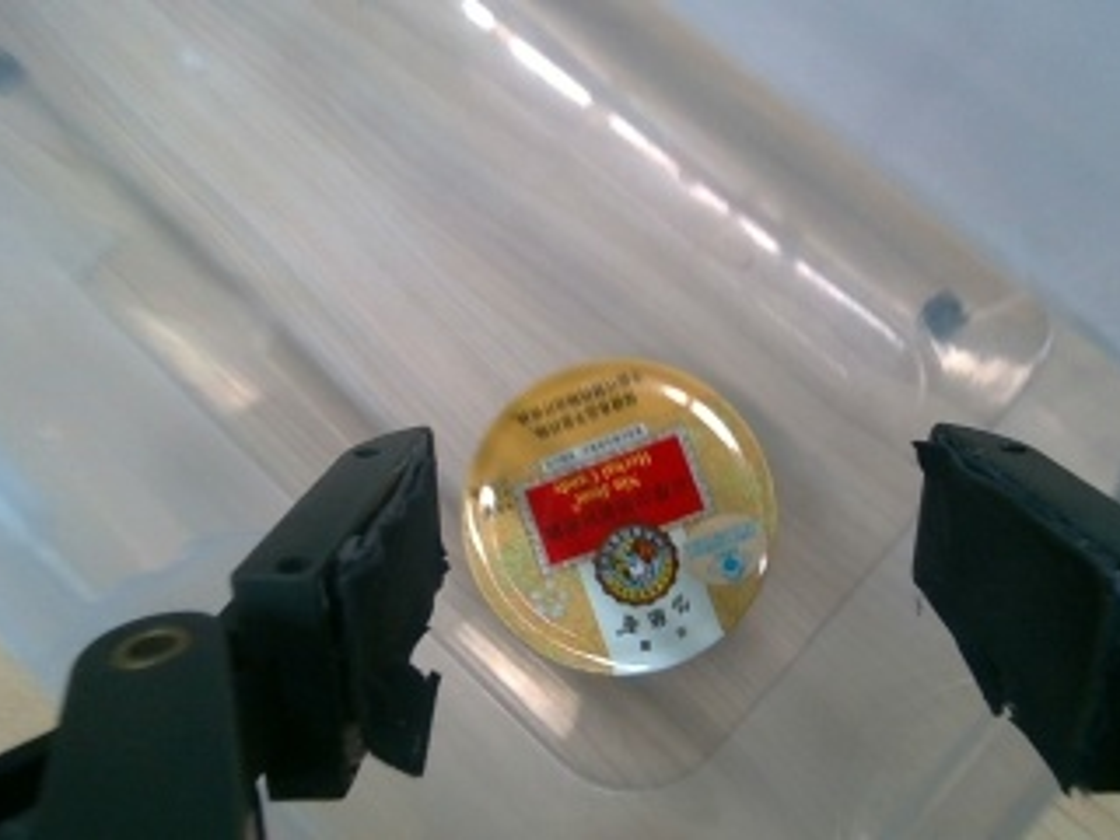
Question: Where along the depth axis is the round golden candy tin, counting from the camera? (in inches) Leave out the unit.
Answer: 6.6

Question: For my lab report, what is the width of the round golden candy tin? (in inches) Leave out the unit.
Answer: 2.7

